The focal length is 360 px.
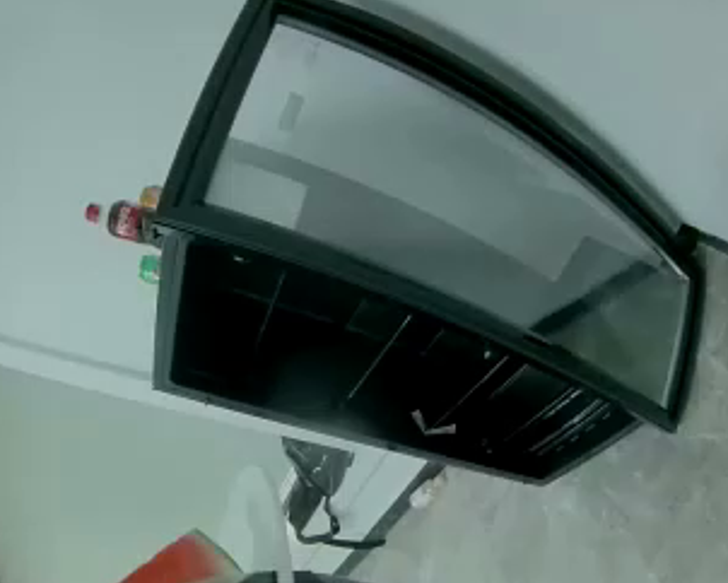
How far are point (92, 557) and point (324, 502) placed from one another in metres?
1.55

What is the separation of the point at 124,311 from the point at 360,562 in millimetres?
1681

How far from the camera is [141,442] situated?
1.18 meters

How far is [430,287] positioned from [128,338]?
920mm

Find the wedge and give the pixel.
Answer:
(172,569)

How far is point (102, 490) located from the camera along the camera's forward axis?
3.970 feet

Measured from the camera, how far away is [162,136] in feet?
2.69

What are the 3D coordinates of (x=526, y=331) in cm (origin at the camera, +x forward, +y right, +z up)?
(58.6, 26.3, -5.5)

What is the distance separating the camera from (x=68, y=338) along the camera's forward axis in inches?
35.73

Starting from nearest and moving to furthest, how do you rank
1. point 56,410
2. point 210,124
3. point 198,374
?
point 210,124 → point 198,374 → point 56,410

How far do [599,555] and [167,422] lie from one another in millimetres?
1476

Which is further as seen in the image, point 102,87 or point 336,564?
point 336,564

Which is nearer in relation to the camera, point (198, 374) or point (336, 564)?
point (198, 374)

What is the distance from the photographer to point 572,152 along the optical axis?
2.327 feet

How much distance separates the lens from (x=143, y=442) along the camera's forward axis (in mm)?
1178

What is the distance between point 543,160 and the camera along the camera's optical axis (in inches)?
28.17

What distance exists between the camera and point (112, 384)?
993mm

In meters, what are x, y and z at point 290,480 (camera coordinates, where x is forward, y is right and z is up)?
(1.418, -0.307, -0.822)
